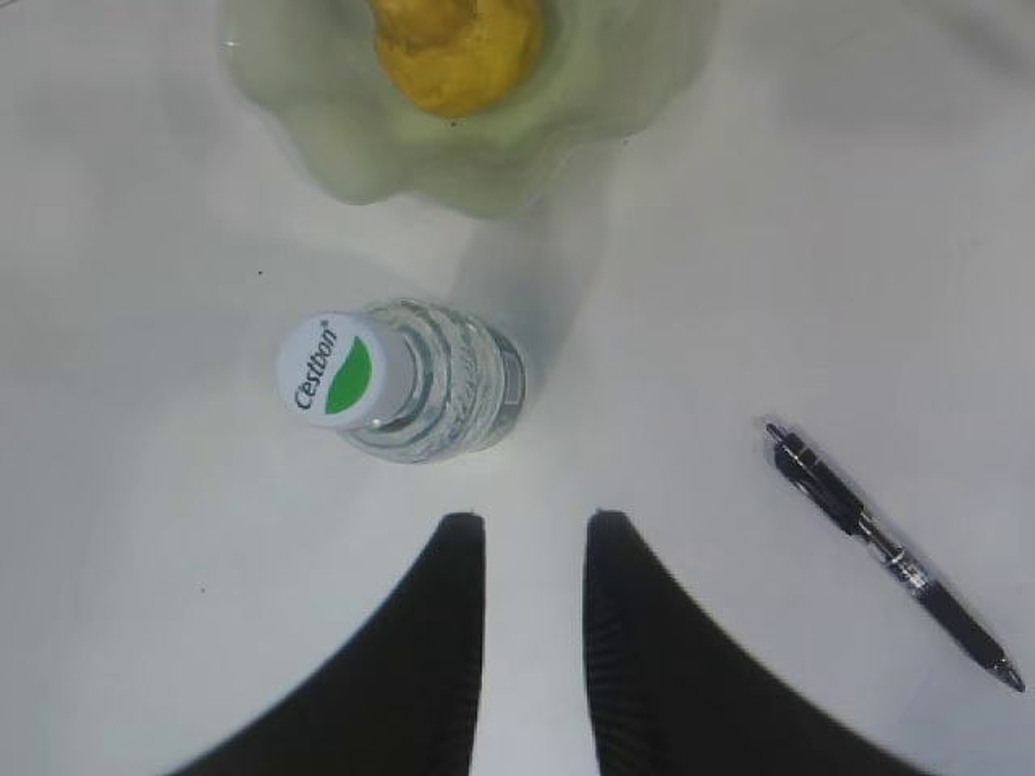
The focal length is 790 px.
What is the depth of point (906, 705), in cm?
34.3
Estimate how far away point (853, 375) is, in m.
0.35
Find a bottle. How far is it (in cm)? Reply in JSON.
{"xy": [411, 379], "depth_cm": 22.5}
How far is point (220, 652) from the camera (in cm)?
39.9
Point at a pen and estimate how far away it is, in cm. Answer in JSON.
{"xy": [799, 464], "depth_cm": 34.9}
